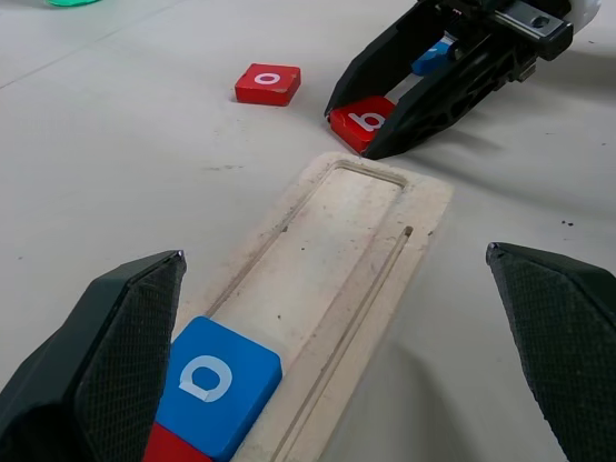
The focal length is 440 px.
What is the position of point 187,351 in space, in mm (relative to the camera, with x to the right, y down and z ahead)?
(-34, 34, 121)

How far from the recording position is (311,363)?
0.123 m

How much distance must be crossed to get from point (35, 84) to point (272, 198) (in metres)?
0.203

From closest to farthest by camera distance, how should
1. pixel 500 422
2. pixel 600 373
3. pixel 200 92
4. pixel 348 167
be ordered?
pixel 600 373 → pixel 500 422 → pixel 348 167 → pixel 200 92

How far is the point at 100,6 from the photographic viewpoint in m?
0.389

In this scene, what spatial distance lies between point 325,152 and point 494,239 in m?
0.081

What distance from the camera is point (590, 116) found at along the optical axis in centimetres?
21.6

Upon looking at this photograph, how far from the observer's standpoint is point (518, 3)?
6.88 inches

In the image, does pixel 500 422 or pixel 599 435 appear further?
pixel 500 422

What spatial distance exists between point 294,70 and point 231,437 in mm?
208

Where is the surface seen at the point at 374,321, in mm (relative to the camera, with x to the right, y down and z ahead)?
(20, 28, 132)

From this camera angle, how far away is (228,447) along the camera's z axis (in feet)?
0.340

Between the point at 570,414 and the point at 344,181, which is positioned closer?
the point at 570,414

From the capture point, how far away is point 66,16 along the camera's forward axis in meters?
0.374

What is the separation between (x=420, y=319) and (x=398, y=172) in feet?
0.228

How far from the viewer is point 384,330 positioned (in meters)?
0.131

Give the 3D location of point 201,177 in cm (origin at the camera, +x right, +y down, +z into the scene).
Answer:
(-4.9, -2.5, 19.9)

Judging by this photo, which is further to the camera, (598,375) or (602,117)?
(602,117)

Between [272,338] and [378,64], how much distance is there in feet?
0.509

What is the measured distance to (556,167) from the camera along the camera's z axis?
190mm

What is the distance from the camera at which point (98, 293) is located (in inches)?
2.90

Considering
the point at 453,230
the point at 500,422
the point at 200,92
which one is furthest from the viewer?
the point at 200,92
